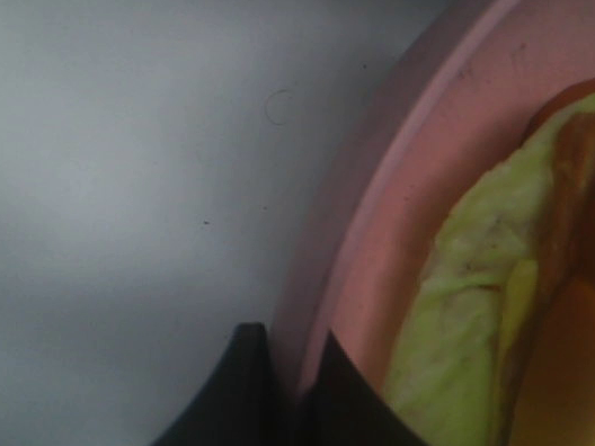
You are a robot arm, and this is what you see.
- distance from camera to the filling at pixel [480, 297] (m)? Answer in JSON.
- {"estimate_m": 0.122}
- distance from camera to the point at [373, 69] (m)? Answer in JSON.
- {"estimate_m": 0.252}
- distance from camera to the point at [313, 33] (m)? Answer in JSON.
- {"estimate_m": 0.233}
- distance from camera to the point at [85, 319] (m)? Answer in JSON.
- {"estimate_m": 0.214}
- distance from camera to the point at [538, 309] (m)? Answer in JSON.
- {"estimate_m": 0.117}
